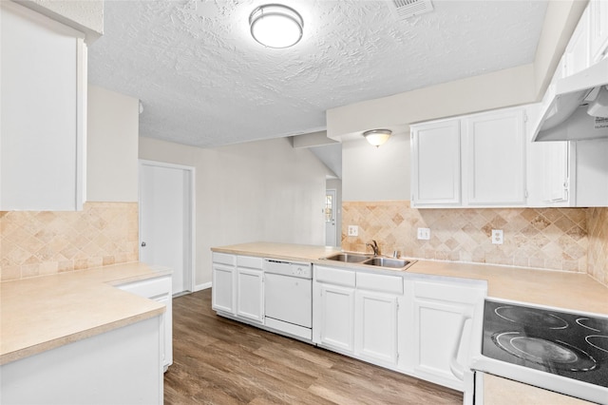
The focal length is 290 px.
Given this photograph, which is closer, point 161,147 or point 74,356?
point 74,356

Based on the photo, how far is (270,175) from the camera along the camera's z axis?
6305mm

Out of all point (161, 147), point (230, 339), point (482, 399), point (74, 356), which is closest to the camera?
point (482, 399)

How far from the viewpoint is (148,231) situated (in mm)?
4328

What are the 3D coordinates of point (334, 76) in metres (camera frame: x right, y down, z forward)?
(0.25, -1.02, 2.35)

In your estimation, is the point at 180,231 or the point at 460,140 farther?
the point at 180,231

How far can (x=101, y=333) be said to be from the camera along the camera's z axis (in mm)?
1256

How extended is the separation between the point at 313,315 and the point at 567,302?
76.2 inches

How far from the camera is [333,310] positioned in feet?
8.95

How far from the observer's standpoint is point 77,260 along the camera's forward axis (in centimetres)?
230

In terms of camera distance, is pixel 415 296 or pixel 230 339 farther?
pixel 230 339

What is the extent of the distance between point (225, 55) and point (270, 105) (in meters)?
1.02

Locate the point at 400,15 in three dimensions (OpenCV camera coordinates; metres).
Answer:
(0.53, -1.03, 1.59)

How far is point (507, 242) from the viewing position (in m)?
2.48

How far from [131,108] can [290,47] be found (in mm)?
1773

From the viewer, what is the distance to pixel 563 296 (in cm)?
165

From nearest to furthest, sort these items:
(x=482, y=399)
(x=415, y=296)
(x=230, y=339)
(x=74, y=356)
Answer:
1. (x=482, y=399)
2. (x=74, y=356)
3. (x=415, y=296)
4. (x=230, y=339)

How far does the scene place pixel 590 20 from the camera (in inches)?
44.2

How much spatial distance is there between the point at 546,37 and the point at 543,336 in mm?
1628

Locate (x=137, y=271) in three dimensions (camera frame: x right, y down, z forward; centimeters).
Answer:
(-130, 54, 225)

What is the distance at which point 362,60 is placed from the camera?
6.86ft

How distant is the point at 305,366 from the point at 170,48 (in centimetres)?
269

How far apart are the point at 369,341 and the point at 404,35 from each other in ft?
7.77
